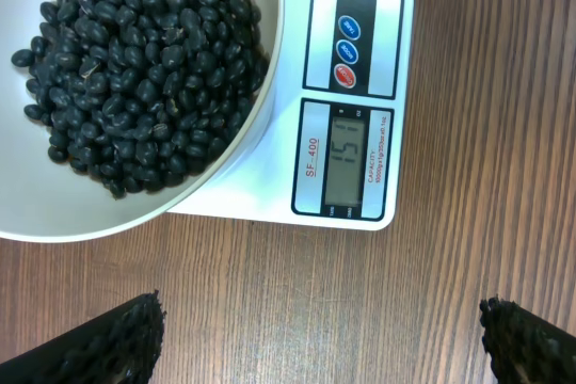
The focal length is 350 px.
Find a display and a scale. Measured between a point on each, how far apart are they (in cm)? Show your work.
Display: at (344, 180), depth ≈ 20.4 cm
Scale: at (315, 179), depth ≈ 20.3 cm
Gap in the image plane ≈ 1.7 cm
Depth gap = 20.4 - 20.3 = 0.1 cm
Straight-line distance = √(gap in the image plane² + depth gap²) = √(1.7² + 0.1²) = 1.7 cm
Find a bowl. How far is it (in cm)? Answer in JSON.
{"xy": [51, 207], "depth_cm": 15.0}
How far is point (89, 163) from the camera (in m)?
0.173
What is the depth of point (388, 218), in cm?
20.8
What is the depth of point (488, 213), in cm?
21.9
